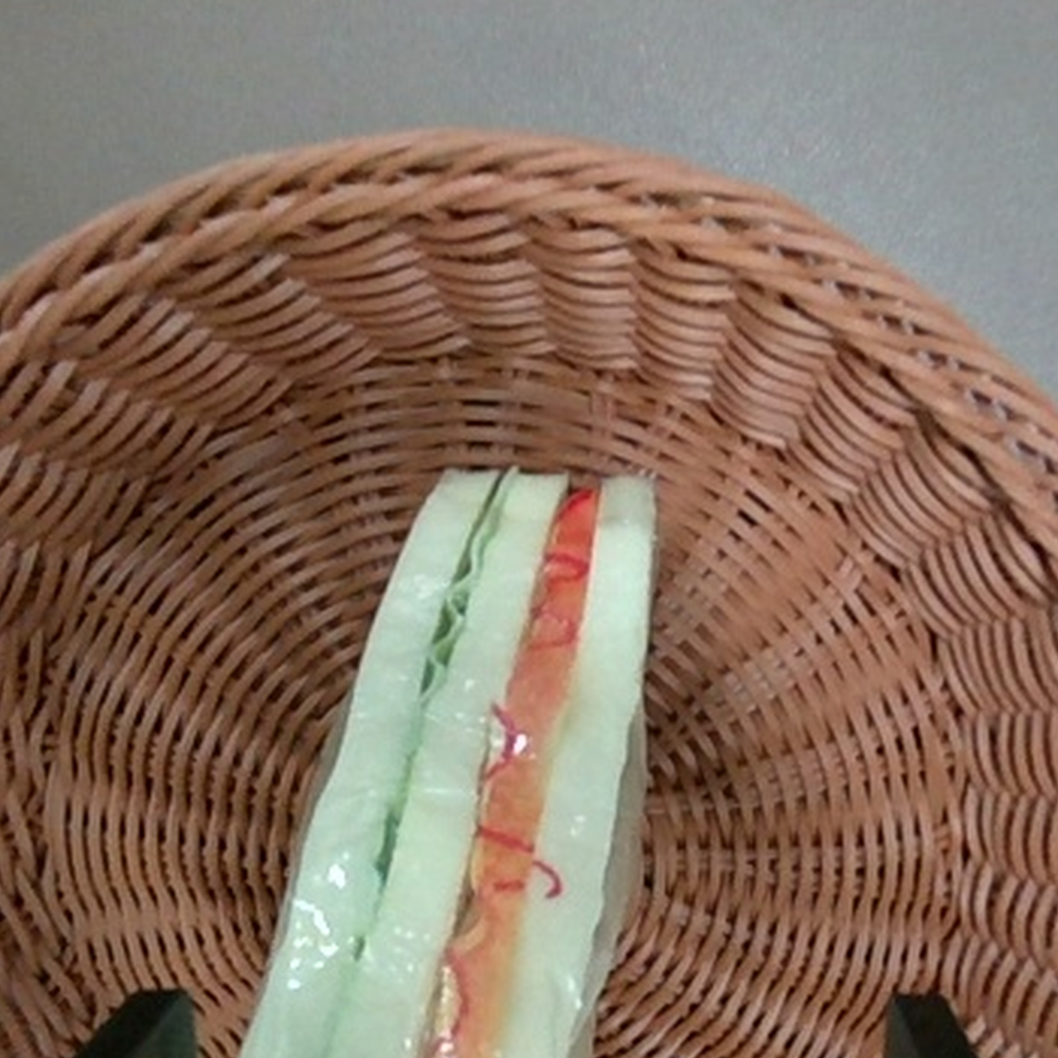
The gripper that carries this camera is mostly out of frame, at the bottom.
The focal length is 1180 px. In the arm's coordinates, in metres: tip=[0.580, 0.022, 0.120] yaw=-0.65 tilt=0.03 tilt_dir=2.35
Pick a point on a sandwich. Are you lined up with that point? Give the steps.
Sandwich: at (467, 893)
Spot straight below the gripper: (563, 948)
Offset right in the image ≈ -0.016 m
Offset up in the image ≈ 0.008 m
Image right, in the arm's axes = (cos(yaw), sin(yaw)) = (cos(-0.65), sin(-0.65)) = (0.796, -0.605)
Image up, in the arm's axes = (-sin(yaw), cos(yaw)) = (0.605, 0.796)
Move = offset right × image right + offset up × image up = -0.016 × (0.796, -0.605) + 0.008 × (0.605, 0.796) = (-0.008, 0.016) m
Goal = tip + move = (0.580, 0.022) + (-0.008, 0.016) = (0.572, 0.038) m
Length of the move = √((-0.008)² + 0.016²) = 0.018 m
Lined up (within 0.02 m)? 0.018 < 0.02, so yes
